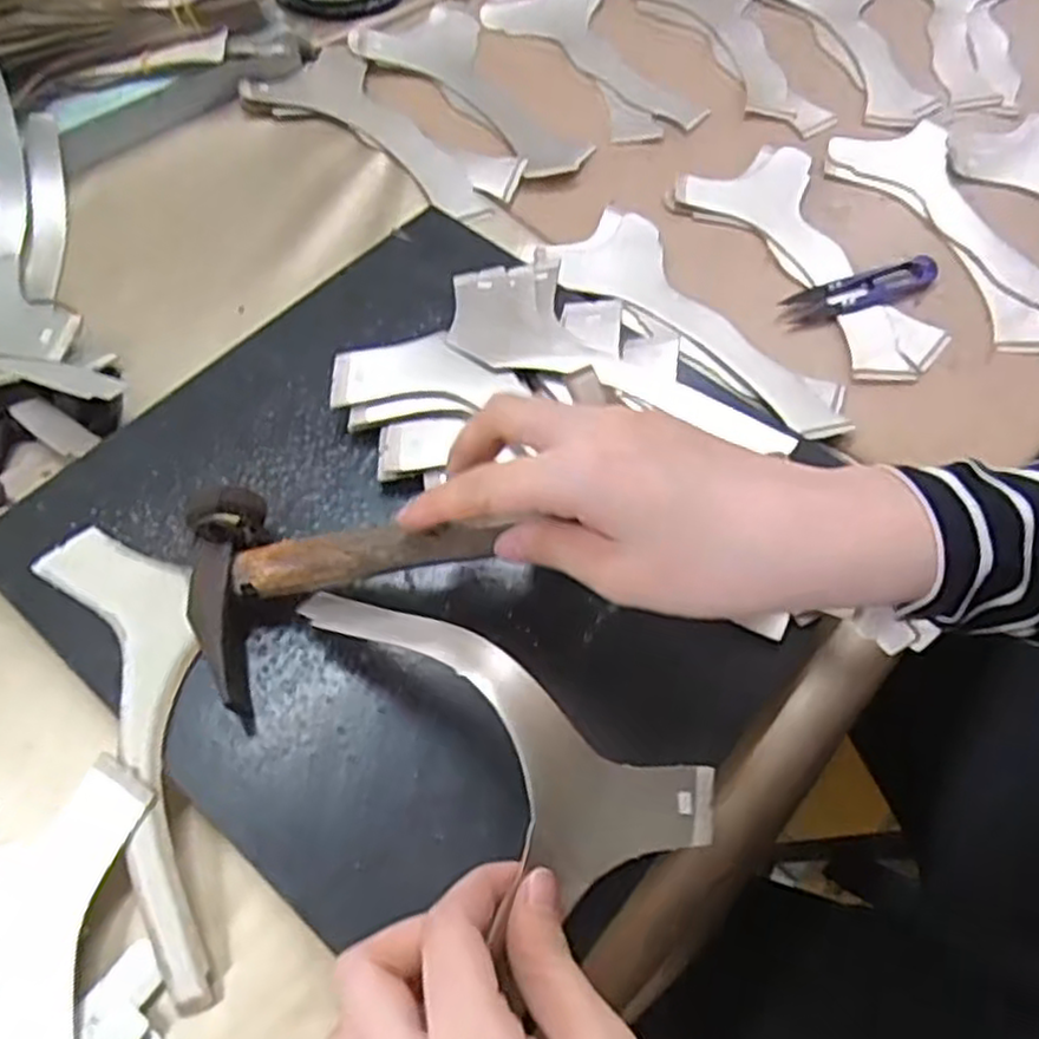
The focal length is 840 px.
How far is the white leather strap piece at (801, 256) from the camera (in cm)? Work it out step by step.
Opposite edges: (696, 175), (907, 381)
Physical span ≈ 17.7 cm
Span in the image = √((907 - 696)² + (381 - 175)²) = 295 px
Depth = focal length × physical span / span in the image = 840 × 17.7 / 295 = 50.4 cm
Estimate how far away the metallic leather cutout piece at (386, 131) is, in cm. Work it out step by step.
Opposite edges: (288, 76), (512, 195)
Physical span ≈ 16.4 cm
Span in the image = √((512 - 288)² + (195 - 76)²) = 254 px
Depth = focal length × physical span / span in the image = 840 × 16.4 / 254 = 54.2 cm
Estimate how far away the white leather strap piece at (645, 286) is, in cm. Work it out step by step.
Opposite edges: (554, 245), (851, 430)
Physical span ≈ 19.6 cm
Span in the image = √((851 - 554)² + (430 - 245)²) = 350 px
Depth = focal length × physical span / span in the image = 840 × 19.6 / 350 = 47.0 cm
